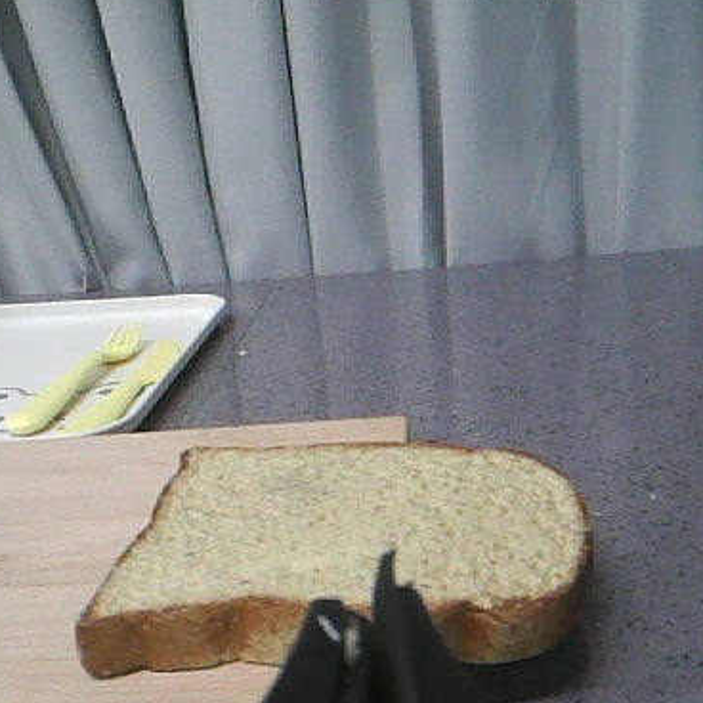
Input: Sideways distance, fingertips to the bread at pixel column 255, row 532?
Output: 3.4 cm left or so.
Input: How far ahead of your fingertips is the bread, counting only the way the gripper faces?
Output: About 16.1 cm.
